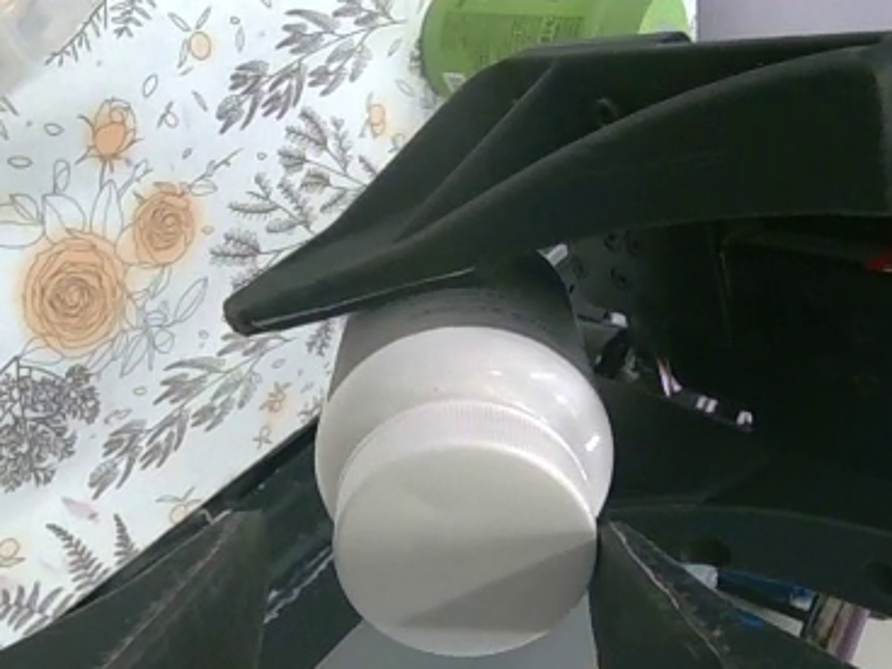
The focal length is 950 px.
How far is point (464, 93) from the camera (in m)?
0.196
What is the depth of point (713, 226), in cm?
17.4
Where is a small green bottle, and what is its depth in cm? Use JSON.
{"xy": [478, 25], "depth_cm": 40.5}
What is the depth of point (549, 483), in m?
0.133
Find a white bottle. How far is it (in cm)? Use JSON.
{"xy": [466, 449], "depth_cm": 13.0}
